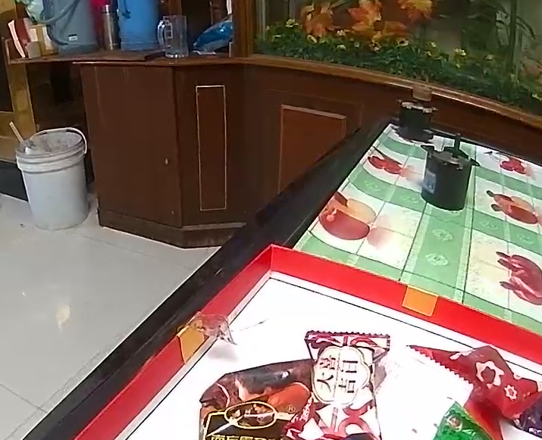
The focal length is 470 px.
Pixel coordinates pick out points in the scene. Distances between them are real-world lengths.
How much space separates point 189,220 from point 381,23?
3.309 feet

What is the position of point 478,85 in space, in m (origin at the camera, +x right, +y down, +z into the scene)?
(0.699, -0.448, 1.384)

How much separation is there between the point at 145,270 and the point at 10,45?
1165mm

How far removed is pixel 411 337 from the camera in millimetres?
323

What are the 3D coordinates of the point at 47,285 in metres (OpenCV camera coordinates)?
(-0.790, 0.222, 1.516)

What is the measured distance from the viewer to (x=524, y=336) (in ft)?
1.001

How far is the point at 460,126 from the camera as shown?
1373 millimetres

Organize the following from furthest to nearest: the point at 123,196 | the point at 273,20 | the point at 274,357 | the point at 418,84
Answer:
the point at 123,196, the point at 273,20, the point at 418,84, the point at 274,357

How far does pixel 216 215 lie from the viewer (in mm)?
1794

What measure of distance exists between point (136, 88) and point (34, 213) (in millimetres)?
776

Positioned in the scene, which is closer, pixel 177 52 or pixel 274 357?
pixel 274 357

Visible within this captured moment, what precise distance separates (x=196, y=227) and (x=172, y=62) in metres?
0.638

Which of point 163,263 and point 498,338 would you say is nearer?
point 498,338

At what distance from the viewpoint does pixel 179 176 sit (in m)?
1.665

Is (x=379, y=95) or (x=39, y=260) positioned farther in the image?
(x=39, y=260)

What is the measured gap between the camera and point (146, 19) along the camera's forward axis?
5.134 feet

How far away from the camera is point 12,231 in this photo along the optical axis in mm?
1840

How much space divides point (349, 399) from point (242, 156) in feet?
5.177

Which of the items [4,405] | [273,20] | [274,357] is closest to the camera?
[274,357]

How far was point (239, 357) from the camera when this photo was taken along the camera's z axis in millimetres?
282

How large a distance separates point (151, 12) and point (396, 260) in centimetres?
147.9

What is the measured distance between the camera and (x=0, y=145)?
2.043m

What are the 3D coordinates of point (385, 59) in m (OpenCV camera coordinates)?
(0.398, -0.526, 1.450)
